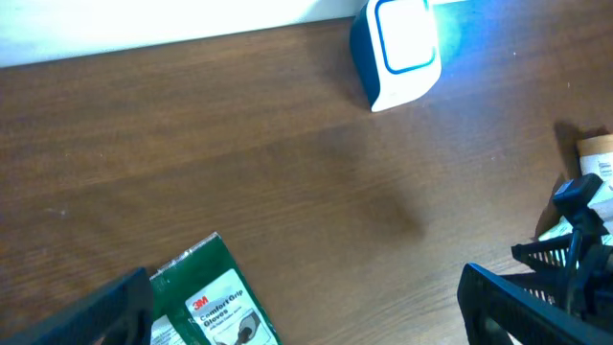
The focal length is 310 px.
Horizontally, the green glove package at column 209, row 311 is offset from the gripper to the left.
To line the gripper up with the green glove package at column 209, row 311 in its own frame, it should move 10.4 cm left and 20.6 cm down.
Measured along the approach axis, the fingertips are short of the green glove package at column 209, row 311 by 16.0 cm.
